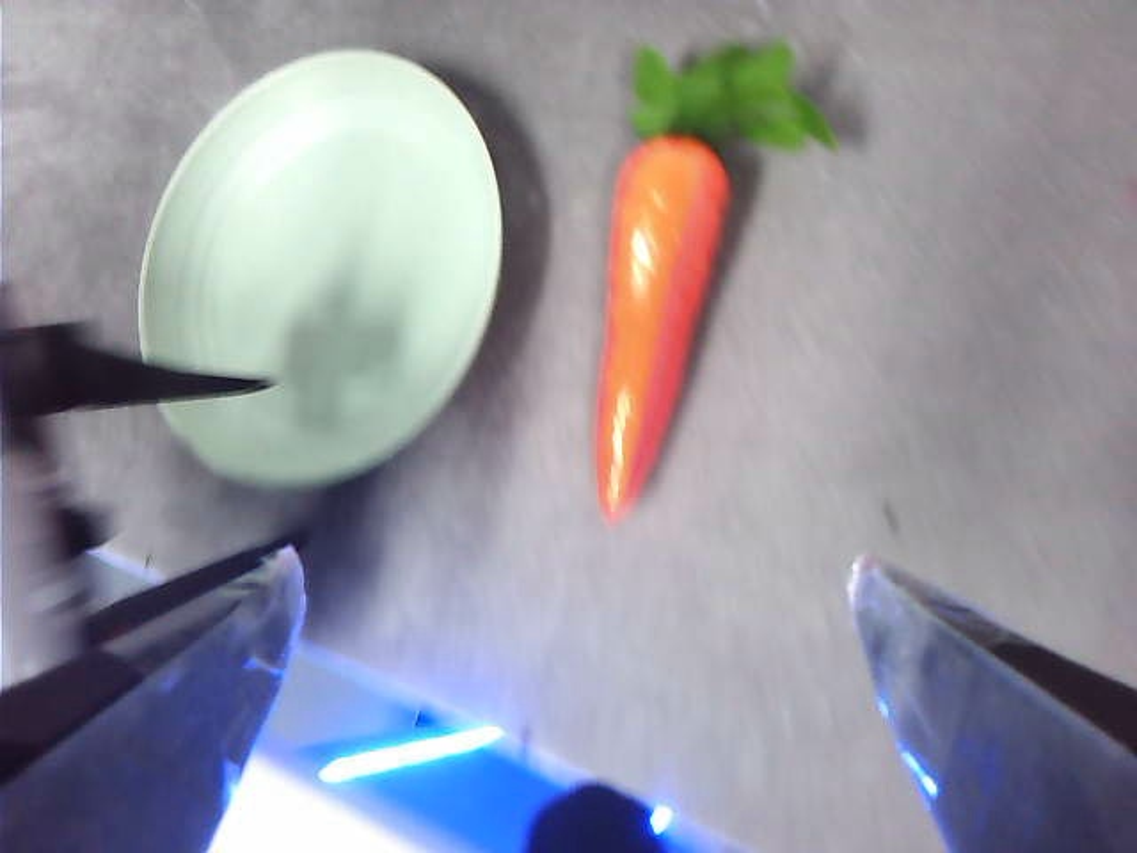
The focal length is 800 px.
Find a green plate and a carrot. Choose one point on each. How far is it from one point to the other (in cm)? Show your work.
Green plate: pixel (320, 249), depth ~ 39.2 cm
Carrot: pixel (652, 302), depth ~ 29.4 cm
Gap in the image plane ~ 15.9 cm
Depth gap = 39.2 - 29.4 = 9.8 cm
Distance = sqrt(gap in the image plane**2 + depth gap**2) = sqrt(15.9**2 + 9.8**2) = 18.7 cm
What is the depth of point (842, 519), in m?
0.290
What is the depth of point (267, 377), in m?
0.391
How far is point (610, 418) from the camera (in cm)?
30.1
